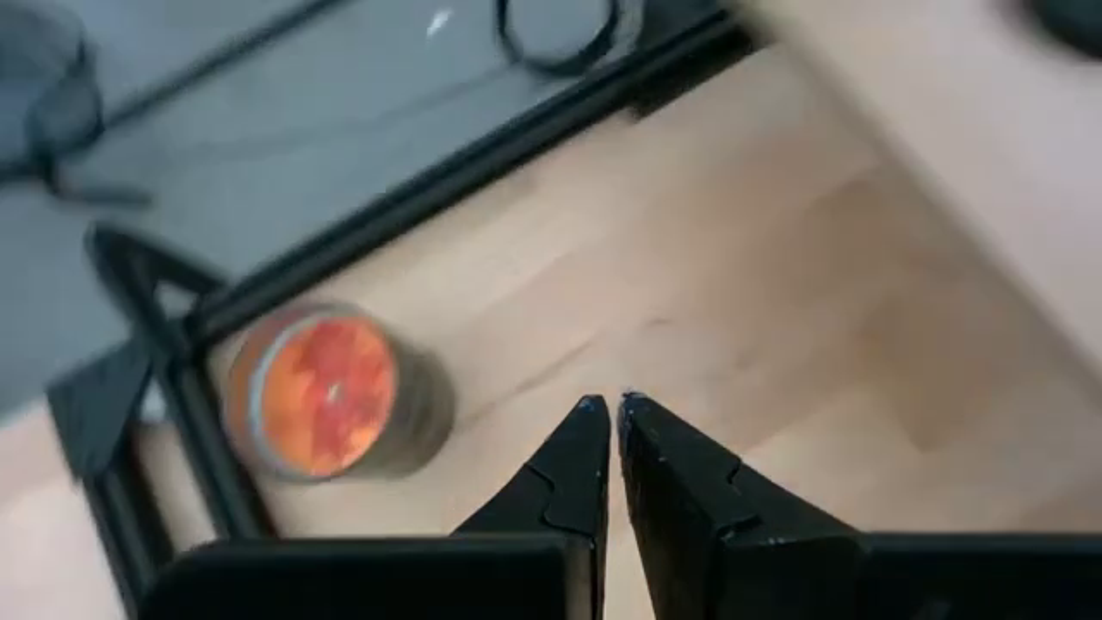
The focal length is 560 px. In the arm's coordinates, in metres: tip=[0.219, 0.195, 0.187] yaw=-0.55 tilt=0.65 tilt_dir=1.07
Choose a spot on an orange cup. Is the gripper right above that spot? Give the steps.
Orange cup: pixel (319, 393)
Where the gripper would land: (591, 458)
Error right in the picture ≈ -0.111 m
Error up in the picture ≈ 0.022 m
Picture right, in the arm's axes = (cos(yaw), sin(yaw)) = (cos(-0.55), sin(-0.55)) = (0.853, -0.523)
Picture up, in the arm's axes = (-sin(yaw), cos(yaw)) = (0.523, 0.853)
Move = error right × picture right + error up × picture up = -0.111 × (0.853, -0.523) + 0.022 × (0.523, 0.853) = (-0.083, 0.077) m
Goal = tip + move = (0.219, 0.195) + (-0.083, 0.077) = (0.136, 0.272) m
Distance to move = √((-0.083)² + 0.077²) = 0.113 m
Lined up (within 0.02 m)? 0.113 ≥ 0.02, so no
